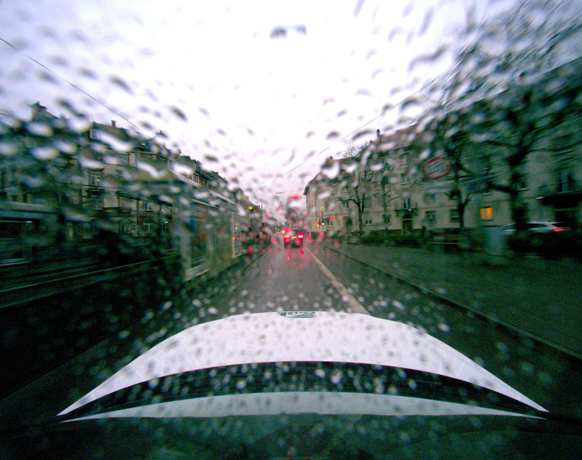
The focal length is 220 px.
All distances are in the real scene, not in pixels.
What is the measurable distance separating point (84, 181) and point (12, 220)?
30.6 m

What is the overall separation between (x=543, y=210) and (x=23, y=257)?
39518mm

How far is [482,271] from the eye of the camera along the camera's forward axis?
636cm

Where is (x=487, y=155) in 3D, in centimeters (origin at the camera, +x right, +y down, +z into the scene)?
(451, -170, 510)

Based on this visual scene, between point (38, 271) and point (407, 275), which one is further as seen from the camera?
point (38, 271)

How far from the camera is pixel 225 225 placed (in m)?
8.05

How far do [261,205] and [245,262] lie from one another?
973 centimetres

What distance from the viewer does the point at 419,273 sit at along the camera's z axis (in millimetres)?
6548

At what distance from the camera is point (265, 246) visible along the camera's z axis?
1966 centimetres

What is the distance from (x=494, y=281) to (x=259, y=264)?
798 centimetres

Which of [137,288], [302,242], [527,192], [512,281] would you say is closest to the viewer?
[137,288]

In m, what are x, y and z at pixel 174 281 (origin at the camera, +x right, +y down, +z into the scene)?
(-2.48, 1.07, 4.47)

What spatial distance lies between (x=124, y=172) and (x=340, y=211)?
1436 inches

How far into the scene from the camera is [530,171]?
2296cm

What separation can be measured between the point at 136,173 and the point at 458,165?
7.63m

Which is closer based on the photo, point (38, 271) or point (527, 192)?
point (38, 271)

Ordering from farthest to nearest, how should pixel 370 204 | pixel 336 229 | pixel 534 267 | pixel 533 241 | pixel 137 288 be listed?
1. pixel 336 229
2. pixel 370 204
3. pixel 533 241
4. pixel 534 267
5. pixel 137 288

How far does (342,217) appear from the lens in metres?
39.1

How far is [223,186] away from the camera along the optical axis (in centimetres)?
7185

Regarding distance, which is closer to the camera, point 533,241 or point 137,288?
point 137,288

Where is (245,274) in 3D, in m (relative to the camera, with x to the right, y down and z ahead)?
(-1.76, 1.58, 7.70)

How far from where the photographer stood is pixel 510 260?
779cm

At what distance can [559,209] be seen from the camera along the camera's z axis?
21.1m
